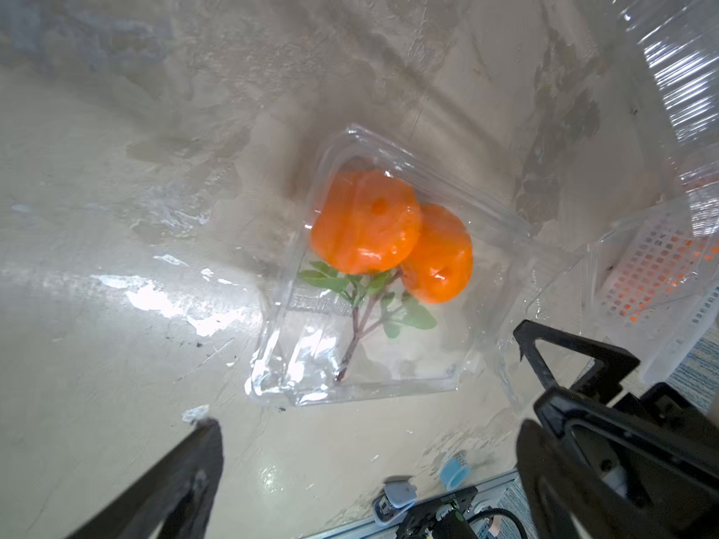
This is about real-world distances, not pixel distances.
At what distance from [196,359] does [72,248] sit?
0.284 ft

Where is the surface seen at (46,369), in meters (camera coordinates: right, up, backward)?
(-0.158, -0.047, -0.160)

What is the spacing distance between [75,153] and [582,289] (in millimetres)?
552

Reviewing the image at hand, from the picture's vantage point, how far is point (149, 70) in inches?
5.02

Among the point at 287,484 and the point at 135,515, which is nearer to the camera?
the point at 135,515

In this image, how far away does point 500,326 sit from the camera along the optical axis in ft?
1.202

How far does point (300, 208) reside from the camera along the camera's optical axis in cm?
18.3

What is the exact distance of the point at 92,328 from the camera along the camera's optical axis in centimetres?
16.1

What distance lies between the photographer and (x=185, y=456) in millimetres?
77

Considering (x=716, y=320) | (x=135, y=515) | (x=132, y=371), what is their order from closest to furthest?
1. (x=135, y=515)
2. (x=132, y=371)
3. (x=716, y=320)

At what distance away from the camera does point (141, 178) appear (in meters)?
0.143

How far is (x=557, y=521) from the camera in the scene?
0.080m

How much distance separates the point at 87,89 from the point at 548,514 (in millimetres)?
210

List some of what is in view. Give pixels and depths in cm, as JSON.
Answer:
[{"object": "fruit", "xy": [364, 222], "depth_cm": 16.2}]

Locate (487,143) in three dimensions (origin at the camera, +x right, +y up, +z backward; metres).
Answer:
(0.100, 0.092, -0.229)

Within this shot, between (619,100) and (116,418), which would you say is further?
(619,100)

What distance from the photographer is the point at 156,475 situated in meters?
0.072

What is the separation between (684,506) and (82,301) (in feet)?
0.926
